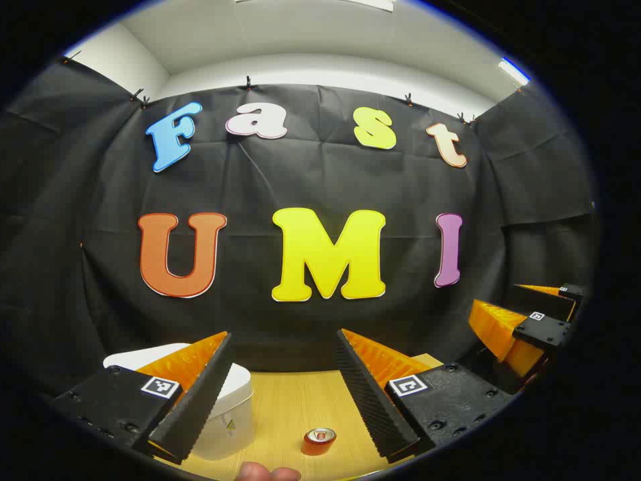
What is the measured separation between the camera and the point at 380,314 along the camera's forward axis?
617 mm

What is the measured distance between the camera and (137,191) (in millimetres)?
530

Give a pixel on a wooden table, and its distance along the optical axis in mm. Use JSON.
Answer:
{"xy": [290, 400], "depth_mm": 443}

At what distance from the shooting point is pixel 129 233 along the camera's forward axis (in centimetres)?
50.2

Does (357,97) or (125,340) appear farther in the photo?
(357,97)

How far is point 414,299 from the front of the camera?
2.093 ft

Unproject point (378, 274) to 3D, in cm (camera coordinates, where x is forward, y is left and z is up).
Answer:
(62.8, -18.0, -11.4)

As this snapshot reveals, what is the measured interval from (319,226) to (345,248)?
0.104 metres

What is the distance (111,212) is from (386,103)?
1.247m

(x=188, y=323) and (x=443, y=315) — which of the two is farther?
(x=443, y=315)

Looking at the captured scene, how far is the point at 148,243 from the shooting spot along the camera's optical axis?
1.702ft

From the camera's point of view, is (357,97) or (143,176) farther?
(357,97)

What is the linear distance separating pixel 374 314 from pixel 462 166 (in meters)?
0.779

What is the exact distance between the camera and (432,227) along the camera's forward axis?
0.668 m

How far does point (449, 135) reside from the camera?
29.08 inches

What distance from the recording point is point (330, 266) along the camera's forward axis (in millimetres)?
604

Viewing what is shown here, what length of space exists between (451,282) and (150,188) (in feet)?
3.710

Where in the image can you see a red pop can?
[320, 441]

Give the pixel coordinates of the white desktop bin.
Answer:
[229,407]

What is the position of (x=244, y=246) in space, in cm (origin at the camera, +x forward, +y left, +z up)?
(57.2, 21.4, -1.7)
